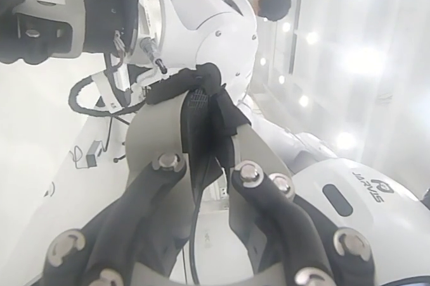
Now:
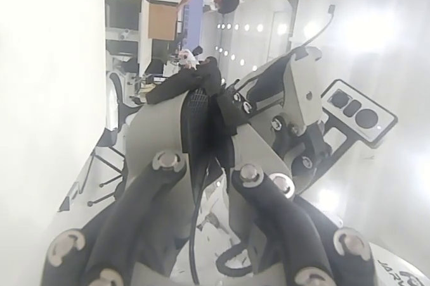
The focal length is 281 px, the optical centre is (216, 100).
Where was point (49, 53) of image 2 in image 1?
hidden
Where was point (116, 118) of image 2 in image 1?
[129, 79]
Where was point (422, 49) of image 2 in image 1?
out of view
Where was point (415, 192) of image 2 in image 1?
out of view
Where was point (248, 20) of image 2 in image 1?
out of view
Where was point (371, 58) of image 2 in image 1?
out of view
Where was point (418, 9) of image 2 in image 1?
out of view
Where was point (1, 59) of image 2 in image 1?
out of view
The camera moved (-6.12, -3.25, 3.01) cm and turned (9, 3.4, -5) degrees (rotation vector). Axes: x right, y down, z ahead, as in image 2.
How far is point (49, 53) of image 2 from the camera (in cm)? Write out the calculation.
Same point in image 1: hidden, so can't triangulate
Depth by eye ~ 43.1 cm
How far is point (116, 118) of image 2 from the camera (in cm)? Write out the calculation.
Same point in image 1: (129, 79)
Lens distortion: small
Corrected for the turn = (129, 79) rotated by (-9, -3.4, 5) degrees = (111, 115)
Shift in x = 111 - 116 = -5 px, too small to triangulate
Depth by eye ~ 254.6 cm
